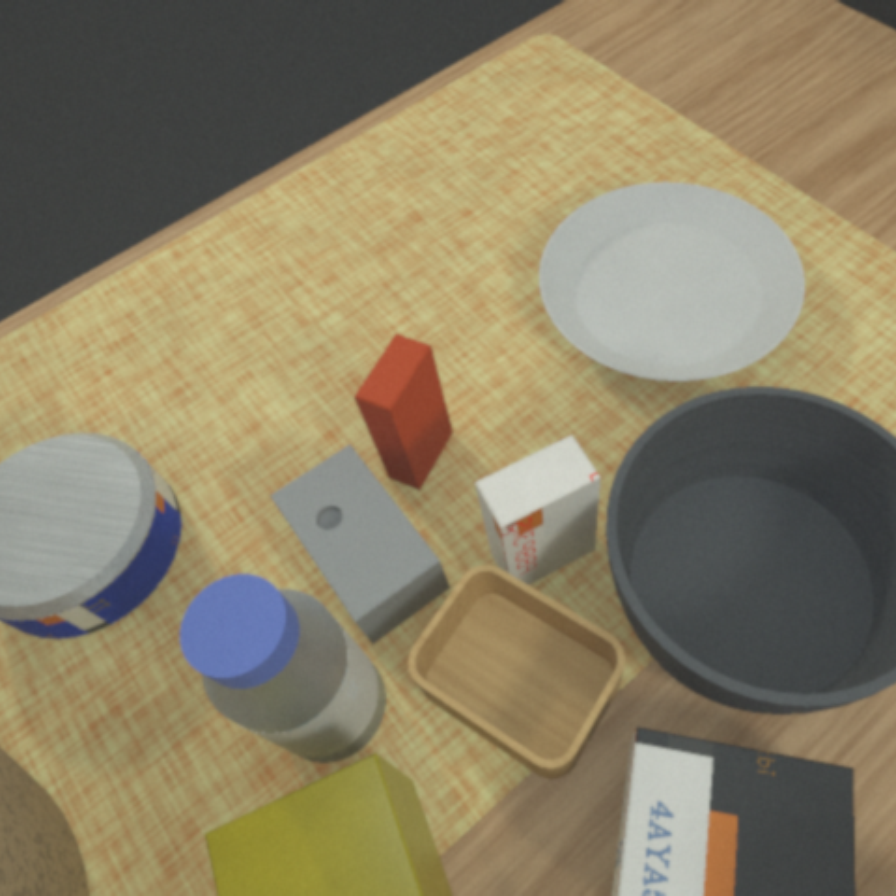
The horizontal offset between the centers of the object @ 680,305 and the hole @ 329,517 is 20.5 cm.
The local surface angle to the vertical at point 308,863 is 90 degrees.
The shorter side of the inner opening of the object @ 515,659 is 4.8 cm.
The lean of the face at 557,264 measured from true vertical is 52 degrees.
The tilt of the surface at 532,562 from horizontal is 90 degrees.
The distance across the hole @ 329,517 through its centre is 1.1 cm.
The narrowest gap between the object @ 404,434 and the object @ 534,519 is 4.6 cm.
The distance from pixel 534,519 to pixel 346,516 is 8.5 cm.
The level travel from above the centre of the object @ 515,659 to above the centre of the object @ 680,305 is 21.0 cm.
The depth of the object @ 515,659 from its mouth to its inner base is 2.6 cm.
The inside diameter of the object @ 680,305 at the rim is 12.9 cm.
